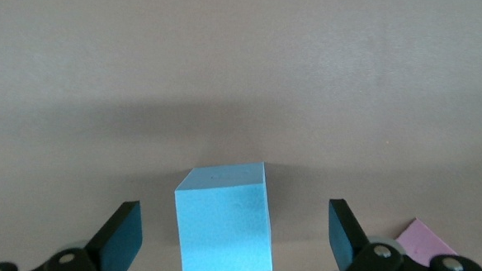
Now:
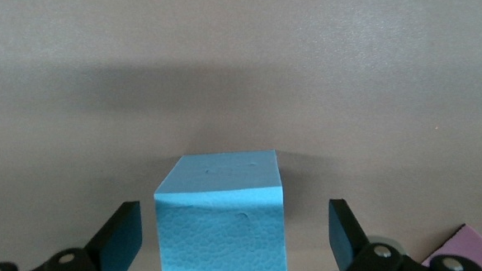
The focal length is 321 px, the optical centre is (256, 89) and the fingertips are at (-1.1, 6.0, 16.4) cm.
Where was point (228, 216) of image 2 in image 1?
[226, 206]
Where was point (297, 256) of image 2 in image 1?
[284, 247]
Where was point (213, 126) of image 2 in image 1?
[216, 145]
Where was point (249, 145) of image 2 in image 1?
[244, 158]
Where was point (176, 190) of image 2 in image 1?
[189, 188]
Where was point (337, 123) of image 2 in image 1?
[310, 140]
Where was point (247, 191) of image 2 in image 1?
[240, 188]
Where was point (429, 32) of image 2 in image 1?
[376, 70]
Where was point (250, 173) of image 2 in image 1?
[243, 177]
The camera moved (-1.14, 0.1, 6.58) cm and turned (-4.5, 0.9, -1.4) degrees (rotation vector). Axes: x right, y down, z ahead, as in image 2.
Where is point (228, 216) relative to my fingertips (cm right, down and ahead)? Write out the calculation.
In image 1: (226, 206)
Lens distortion: small
With the camera's turn undone = (226, 206) rotated by (4.5, -0.9, 1.4) degrees = (219, 178)
Parallax in y = 178 - 216 = -38 px
Pixels from centre = 178 - 89 = 89 px
Depth = (focal length · move down - pixels from centre · move ahead) / parallax = (321 · 0.1 - 89 · 6.58) / (-38) = (32.1 - 585.62) / (-38) = -553.52 / (-38) = 14.6 cm
Right of the camera = (x - centre x) · depth / focal length = (228 - 256) · 14.6 / 321 = -1.3 cm
Down from the camera = (y - centre y) · depth / focal length = (216 - 89) · 14.6 / 321 = 5.8 cm
From the fingertips = (right, down, depth) - fingertips = (-1.3, 5.8, 14.6) - (-1.1, 6.0, 16.4) = (-0.2, -0.2, -1.8) cm
Between the fingers? yes
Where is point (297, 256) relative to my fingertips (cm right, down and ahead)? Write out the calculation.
In image 1: (284, 247)
Lens distortion: small
With the camera's turn undone = (284, 247) rotated by (4.5, -0.9, 1.4) degrees = (275, 217)
Parallax in y = 217 - 256 = -39 px
Pixels from centre = 217 - 89 = 128 px
Depth = (focal length · move down - pixels from centre · move ahead) / parallax = (321 · 0.1 - 128 · 6.58) / (-39) = (32.1 - 842.24) / (-39) = -810.14 / (-39) = 20.8 cm
Right of the camera = (x - centre x) · depth / focal length = (297 - 256) · 20.8 / 321 = 2.7 cm
Down from the camera = (y - centre y) · depth / focal length = (256 - 89) · 20.8 / 321 = 10.8 cm
From the fingertips = (right, down, depth) - fingertips = (2.7, 10.8, 20.8) - (-1.1, 6.0, 16.4) = (3.8, 4.8, 4.4) cm
Between the fingers? no
